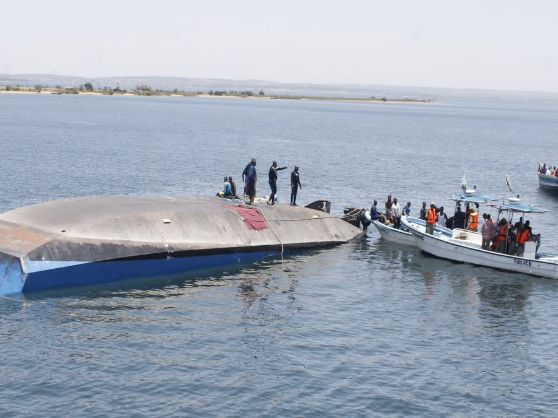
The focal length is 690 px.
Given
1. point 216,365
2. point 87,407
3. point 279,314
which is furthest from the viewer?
point 279,314

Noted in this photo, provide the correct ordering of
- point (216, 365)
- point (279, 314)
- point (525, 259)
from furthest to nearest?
point (525, 259) > point (279, 314) > point (216, 365)

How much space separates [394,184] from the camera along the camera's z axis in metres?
71.8

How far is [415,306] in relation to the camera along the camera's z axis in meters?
33.8

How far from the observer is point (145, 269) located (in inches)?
1374

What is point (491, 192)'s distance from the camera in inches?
2825

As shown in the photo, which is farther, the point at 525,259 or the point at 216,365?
the point at 525,259

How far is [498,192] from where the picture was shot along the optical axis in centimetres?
7154

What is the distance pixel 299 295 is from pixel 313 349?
22.5ft

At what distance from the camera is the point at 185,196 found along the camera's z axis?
43978 millimetres

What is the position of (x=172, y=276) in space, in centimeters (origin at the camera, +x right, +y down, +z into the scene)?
(-548, 349, 3559)

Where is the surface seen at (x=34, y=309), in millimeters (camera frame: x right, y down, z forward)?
(-10411, 4304, 29143)

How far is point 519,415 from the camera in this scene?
76.7 ft

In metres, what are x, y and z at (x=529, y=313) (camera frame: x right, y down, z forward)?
(11.94, 4.98, 33.68)

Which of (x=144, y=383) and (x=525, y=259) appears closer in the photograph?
(x=144, y=383)

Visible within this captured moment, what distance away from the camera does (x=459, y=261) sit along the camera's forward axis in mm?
42454

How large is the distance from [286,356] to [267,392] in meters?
3.15

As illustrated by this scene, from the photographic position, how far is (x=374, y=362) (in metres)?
26.6

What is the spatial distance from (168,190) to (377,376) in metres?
39.2

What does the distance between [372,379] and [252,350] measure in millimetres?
4912

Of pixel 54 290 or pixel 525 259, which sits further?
pixel 525 259

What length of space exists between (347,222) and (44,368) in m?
27.5

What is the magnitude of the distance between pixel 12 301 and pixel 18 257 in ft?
6.59
